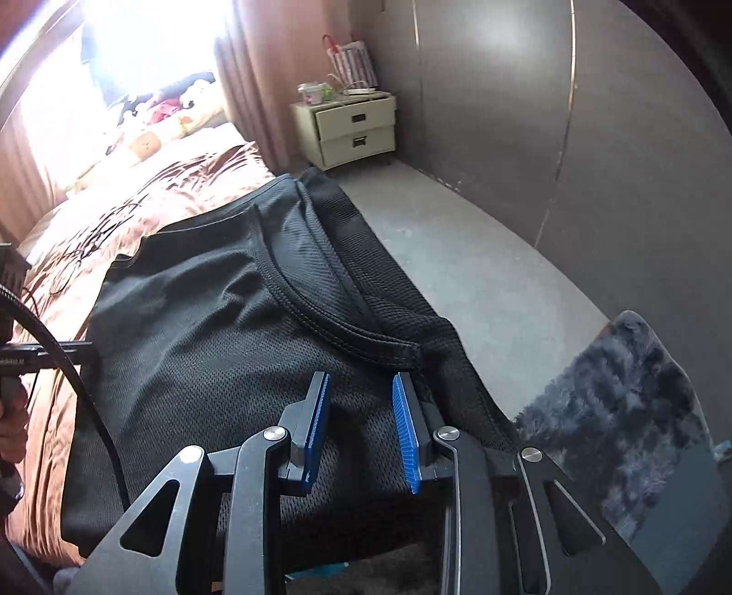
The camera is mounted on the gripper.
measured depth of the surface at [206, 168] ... 63.9 cm.
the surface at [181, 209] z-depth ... 49.8 cm.
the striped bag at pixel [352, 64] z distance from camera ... 124.8 cm.
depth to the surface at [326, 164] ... 133.6 cm.
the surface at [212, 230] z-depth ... 23.0 cm.
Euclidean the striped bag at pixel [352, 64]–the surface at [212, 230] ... 169.2 cm.
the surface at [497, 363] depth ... 73.3 cm.
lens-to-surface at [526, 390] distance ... 67.3 cm.
